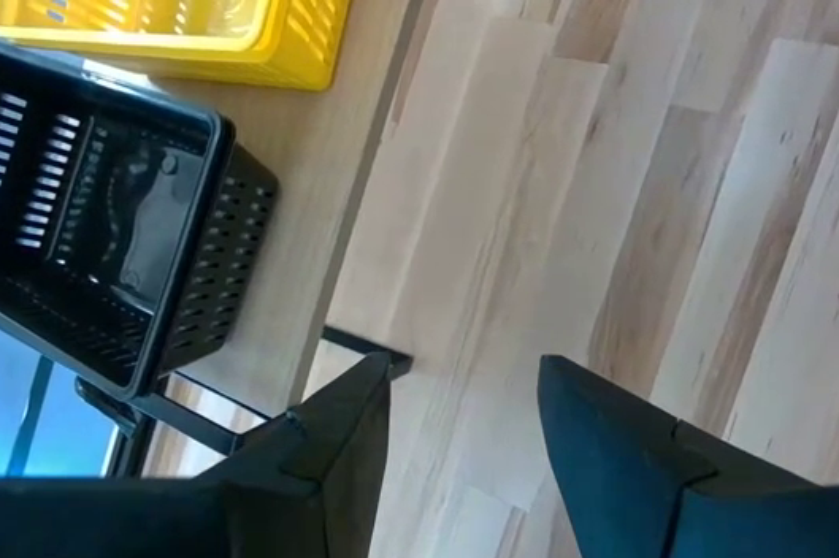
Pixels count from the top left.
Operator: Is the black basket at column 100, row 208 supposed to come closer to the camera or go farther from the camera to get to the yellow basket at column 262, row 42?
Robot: closer
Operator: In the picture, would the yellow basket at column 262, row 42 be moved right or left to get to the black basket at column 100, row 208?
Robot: left
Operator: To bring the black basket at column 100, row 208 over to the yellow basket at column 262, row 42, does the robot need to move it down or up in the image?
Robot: up
